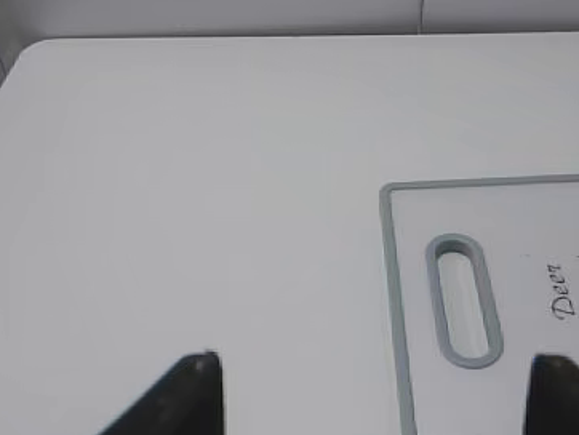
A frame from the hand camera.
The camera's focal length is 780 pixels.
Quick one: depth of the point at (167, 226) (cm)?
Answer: 59.0 cm.
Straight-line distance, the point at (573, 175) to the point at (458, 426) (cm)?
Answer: Somewhere around 23.9 cm.
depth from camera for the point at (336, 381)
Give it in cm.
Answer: About 48.0 cm.
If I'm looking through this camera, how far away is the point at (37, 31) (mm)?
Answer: 794 mm from the camera.
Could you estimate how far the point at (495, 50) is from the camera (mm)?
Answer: About 726 mm from the camera.
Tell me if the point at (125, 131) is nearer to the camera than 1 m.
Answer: yes
